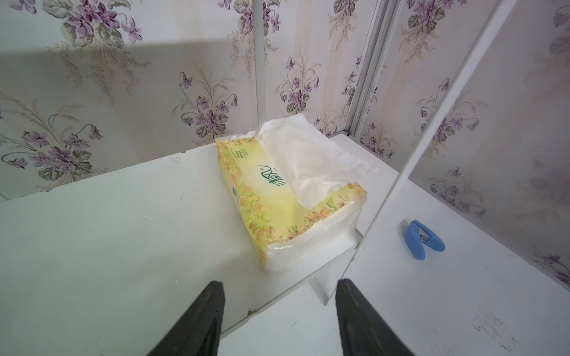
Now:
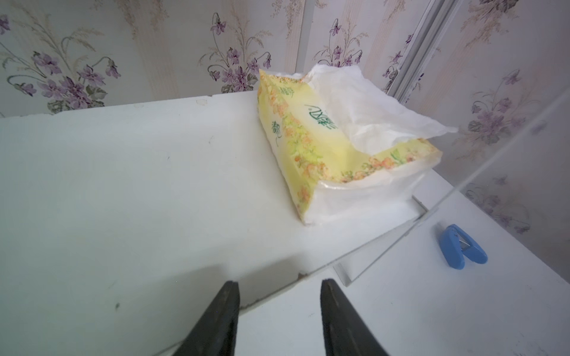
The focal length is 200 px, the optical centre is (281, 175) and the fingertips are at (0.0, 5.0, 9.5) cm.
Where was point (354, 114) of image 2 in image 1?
[297, 169]
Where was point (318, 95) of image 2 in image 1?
[268, 152]
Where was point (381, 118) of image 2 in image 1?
[318, 168]
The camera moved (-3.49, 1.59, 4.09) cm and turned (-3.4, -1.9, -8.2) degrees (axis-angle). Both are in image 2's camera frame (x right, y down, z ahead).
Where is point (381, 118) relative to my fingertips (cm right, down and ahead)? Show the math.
Match in image 1: (318, 168)
Lens distortion: small
Corrected for the turn = (318, 168) rotated by (3.4, 1.9, 8.2) degrees = (326, 162)
Disparity in x = 326 - 381 = -55 px
Pixels from centre = 326 - 281 = 45 px
Depth = (focal length · move right - pixels from centre · move ahead) / disparity = (200 · (-3.49) - 45 · 4.09) / (-55) = (-698 - 184.05) / (-55) = -882.05 / (-55) = 16.0 cm
Right of the camera ≈ 8.0 cm
Down from the camera ≈ -4.3 cm
Offset = (right, down, depth) - fingertips = (8.0, -4.3, 16.0) - (0.0, 5.0, 9.5) = (8.0, -9.3, 6.5) cm
Would closing now pinch that exact spot? no
